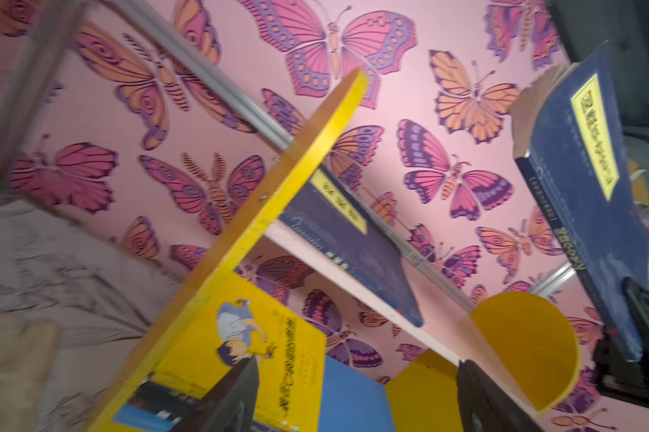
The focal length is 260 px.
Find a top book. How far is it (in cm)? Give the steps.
Location: (568, 139)
Edges: (553, 66), (610, 334)
Span in the image = sqrt((610 - 553)^2 + (334 - 66)^2) = 274 px
Real span: about 18.8 cm
Depth = focal length * real span / span in the image = 260 * 18.8 / 274 = 17.8 cm
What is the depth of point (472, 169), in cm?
65.4
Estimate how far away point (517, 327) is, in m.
0.492
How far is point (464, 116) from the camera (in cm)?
59.7
